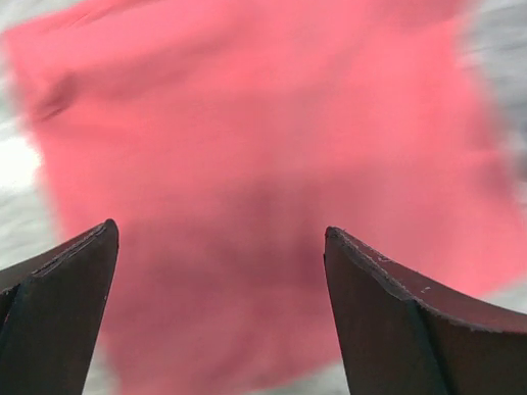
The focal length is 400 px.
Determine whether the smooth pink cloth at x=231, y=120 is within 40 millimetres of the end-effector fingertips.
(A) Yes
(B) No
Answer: B
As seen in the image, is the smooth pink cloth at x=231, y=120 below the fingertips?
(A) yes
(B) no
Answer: B
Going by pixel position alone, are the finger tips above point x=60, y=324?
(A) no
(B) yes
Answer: B
